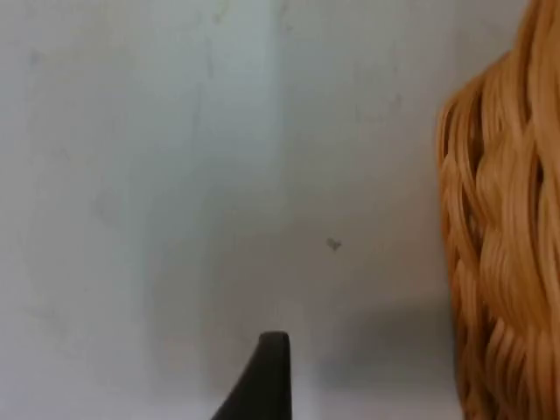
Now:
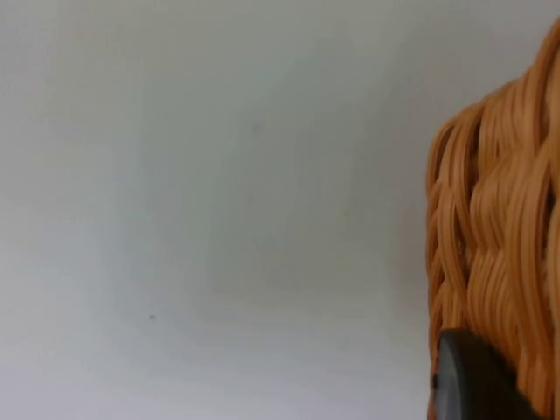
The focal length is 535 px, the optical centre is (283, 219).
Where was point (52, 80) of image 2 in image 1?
out of view
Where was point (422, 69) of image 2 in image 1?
out of view
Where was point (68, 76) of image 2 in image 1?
out of view
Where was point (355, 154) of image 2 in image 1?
out of view
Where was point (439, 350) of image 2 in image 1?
on the gripper
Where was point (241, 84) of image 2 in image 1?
out of view
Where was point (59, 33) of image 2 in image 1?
out of view
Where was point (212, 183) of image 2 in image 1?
out of view
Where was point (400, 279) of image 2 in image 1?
out of view
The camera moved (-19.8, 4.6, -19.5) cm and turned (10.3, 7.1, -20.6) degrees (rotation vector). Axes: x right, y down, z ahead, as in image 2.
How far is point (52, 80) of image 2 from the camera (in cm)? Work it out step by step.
Match in image 1: out of view, so can't triangulate
Depth by eye ≈ 21.5 cm
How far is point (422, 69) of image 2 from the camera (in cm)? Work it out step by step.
Match in image 1: out of view, so can't triangulate
Depth by eye ≈ 28.4 cm
